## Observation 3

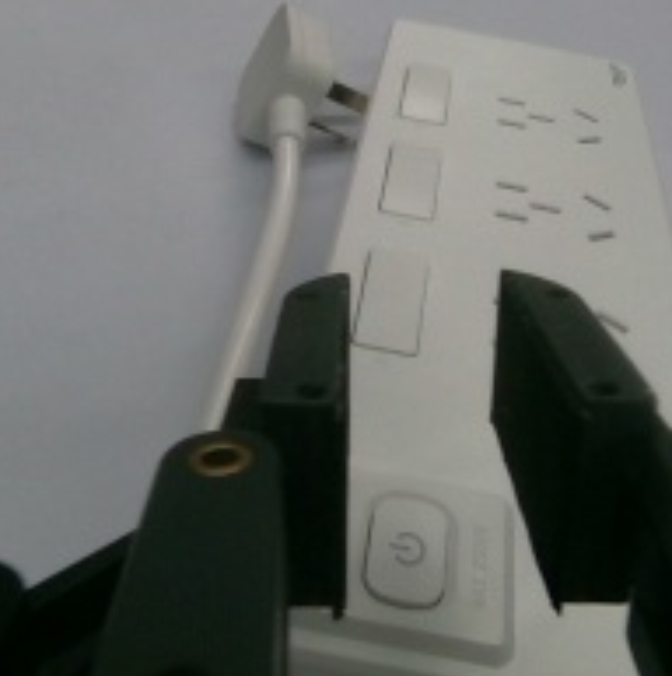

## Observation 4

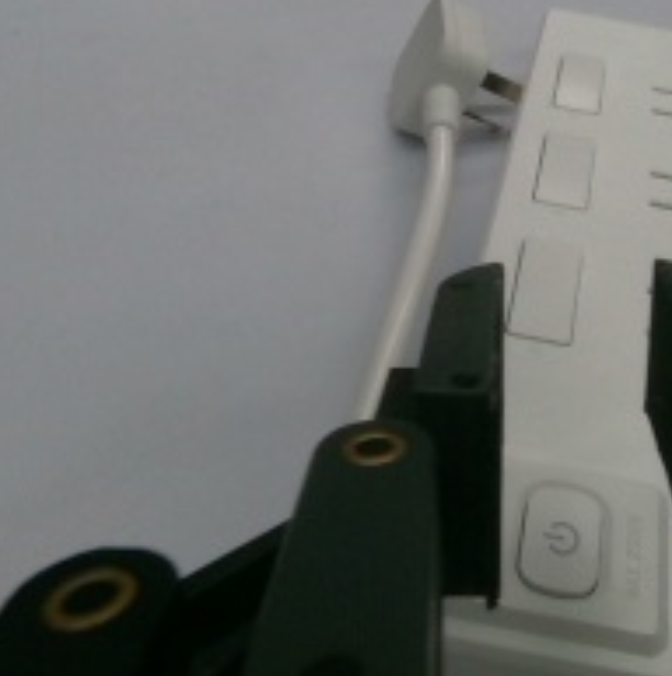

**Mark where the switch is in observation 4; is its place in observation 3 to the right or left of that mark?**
left

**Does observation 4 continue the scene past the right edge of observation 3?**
no

